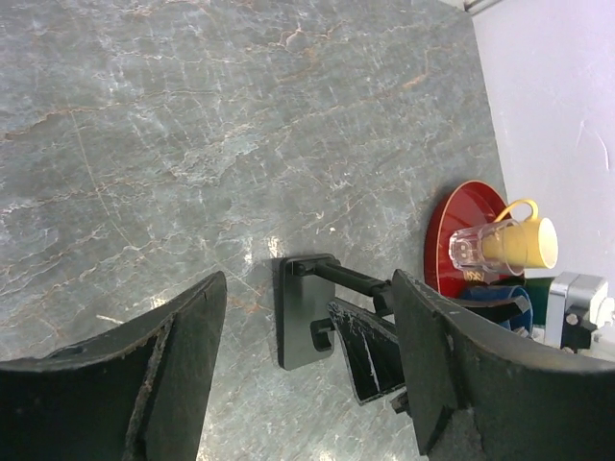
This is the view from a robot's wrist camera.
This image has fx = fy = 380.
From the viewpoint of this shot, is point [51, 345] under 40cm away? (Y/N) Y
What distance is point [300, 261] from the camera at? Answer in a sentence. Its depth is about 38cm.
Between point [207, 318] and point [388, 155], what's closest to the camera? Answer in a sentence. The nearer one is point [207, 318].
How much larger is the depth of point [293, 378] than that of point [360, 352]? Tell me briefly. 9cm.
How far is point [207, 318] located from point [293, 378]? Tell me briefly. About 30cm.
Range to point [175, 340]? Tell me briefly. Roughly 9cm from the viewpoint.
